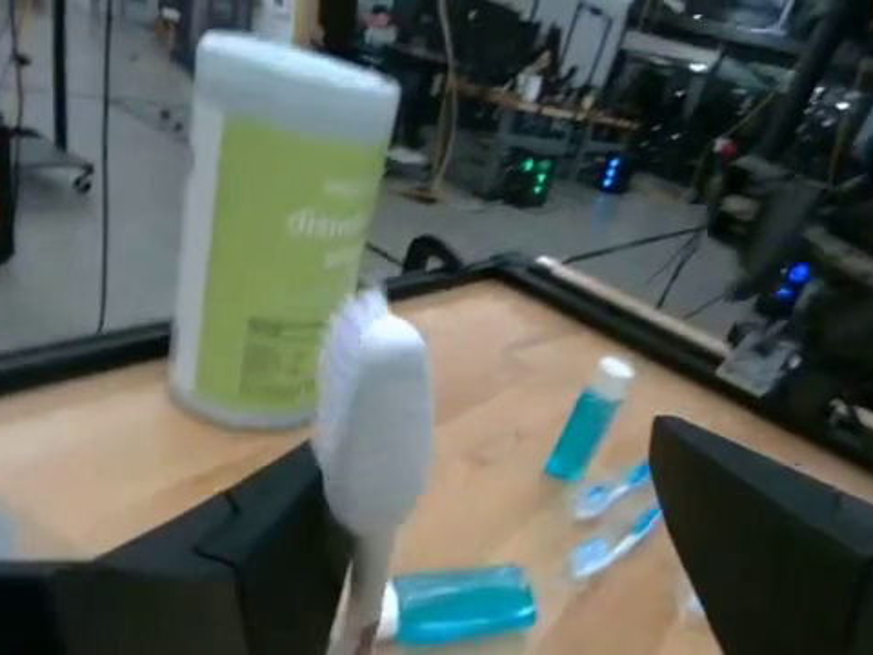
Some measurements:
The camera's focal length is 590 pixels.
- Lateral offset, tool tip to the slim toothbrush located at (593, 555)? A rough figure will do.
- My estimate is 7 cm right.
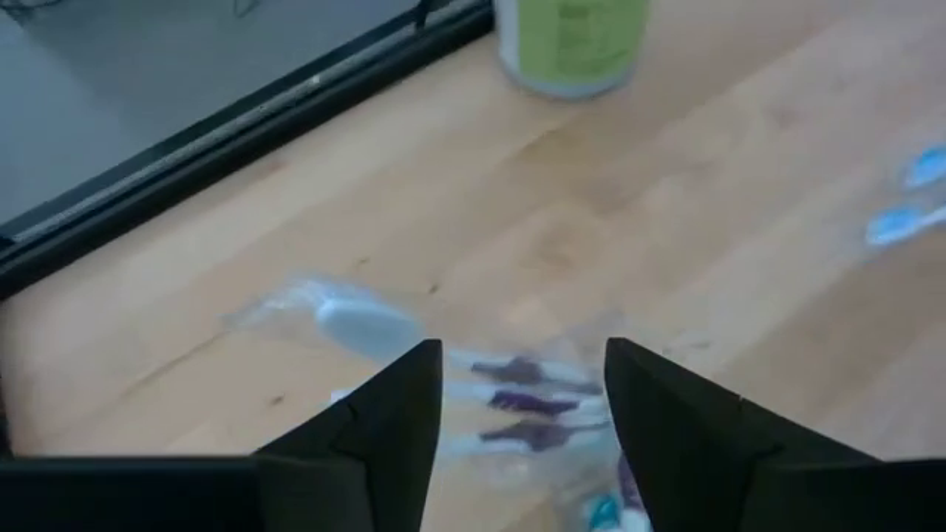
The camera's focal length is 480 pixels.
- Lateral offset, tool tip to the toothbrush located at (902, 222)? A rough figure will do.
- My estimate is 24 cm right.
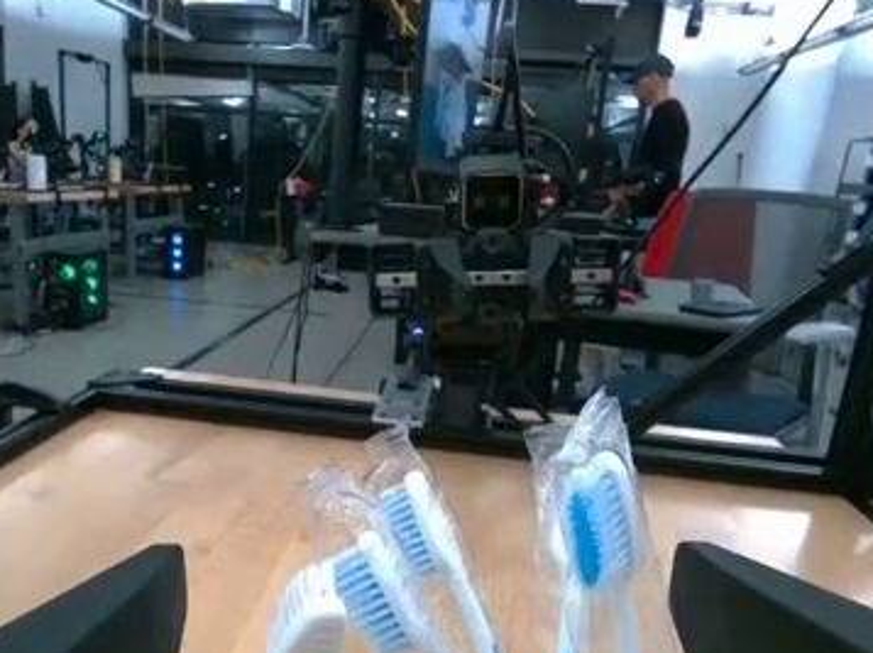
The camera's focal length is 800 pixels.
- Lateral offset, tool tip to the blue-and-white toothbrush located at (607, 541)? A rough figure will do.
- My estimate is 4 cm right.
